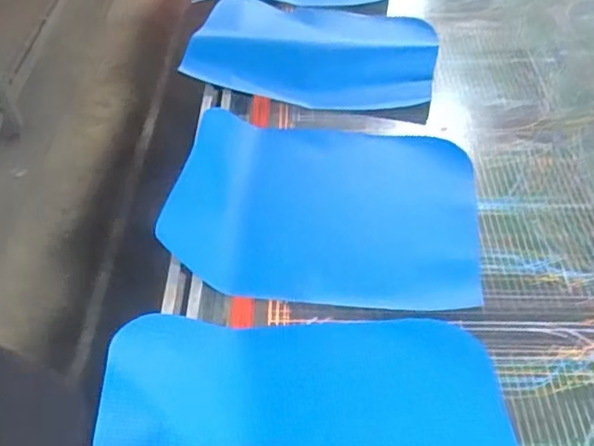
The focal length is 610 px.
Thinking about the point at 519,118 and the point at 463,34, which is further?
the point at 463,34

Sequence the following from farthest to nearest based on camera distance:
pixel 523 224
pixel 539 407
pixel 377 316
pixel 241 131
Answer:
1. pixel 241 131
2. pixel 523 224
3. pixel 377 316
4. pixel 539 407

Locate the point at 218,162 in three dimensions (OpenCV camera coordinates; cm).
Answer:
(-13.2, -10.1, 102.5)

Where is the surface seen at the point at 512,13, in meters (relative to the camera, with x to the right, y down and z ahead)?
(0.473, -0.460, 1.382)

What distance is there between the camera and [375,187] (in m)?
1.015

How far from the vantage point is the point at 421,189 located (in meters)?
0.999

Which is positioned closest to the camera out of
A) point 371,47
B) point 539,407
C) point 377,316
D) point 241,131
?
point 539,407

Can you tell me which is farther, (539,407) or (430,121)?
(430,121)

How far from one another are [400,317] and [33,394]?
1.840 ft

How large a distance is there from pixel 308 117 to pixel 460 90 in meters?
0.303

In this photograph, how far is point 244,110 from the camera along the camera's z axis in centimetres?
118.5

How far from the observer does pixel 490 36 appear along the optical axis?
1332 mm

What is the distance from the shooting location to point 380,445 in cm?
72.8

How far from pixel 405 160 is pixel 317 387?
0.454m

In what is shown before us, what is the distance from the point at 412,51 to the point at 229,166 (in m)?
0.482

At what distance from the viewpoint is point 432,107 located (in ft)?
3.730

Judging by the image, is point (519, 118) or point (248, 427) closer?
point (248, 427)

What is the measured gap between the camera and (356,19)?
57.40 inches

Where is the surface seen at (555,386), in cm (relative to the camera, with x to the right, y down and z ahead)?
(30.8, 19.5, 74.0)

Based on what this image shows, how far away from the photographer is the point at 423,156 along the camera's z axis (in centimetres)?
105.7

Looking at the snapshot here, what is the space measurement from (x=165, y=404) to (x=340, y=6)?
1.103 meters

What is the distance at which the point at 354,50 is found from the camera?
1.252 metres

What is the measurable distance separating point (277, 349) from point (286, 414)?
82mm
